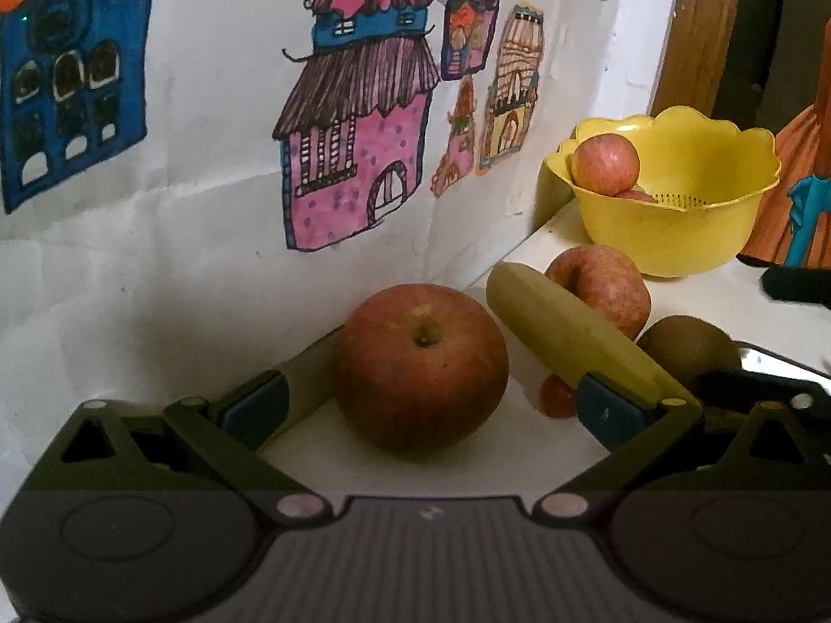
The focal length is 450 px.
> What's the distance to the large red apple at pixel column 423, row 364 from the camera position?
Approx. 15.1 cm.
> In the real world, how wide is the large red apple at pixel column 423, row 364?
Approx. 6.4 cm.
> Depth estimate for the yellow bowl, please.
Approx. 39.5 cm.
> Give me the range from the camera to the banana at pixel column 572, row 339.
Approx. 18.5 cm.
